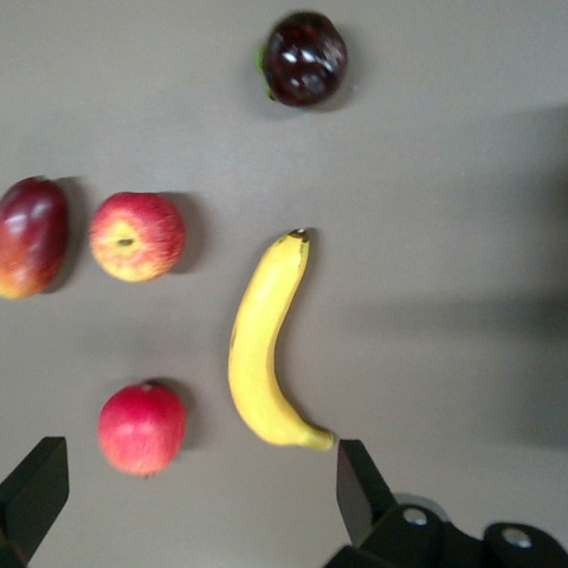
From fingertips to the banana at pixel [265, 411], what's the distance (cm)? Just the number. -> 22.7
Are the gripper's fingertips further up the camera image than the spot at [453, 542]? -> yes
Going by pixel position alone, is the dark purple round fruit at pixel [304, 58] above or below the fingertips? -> above
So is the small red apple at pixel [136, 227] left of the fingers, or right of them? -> left
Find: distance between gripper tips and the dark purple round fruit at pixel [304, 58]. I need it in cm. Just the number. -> 25.9
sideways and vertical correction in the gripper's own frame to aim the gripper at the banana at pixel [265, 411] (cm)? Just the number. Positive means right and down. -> 3.9, 5.9
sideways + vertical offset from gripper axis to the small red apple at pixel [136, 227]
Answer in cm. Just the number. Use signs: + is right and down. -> -6.2, -9.2
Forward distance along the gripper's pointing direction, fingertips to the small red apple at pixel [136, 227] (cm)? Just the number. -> 19.3
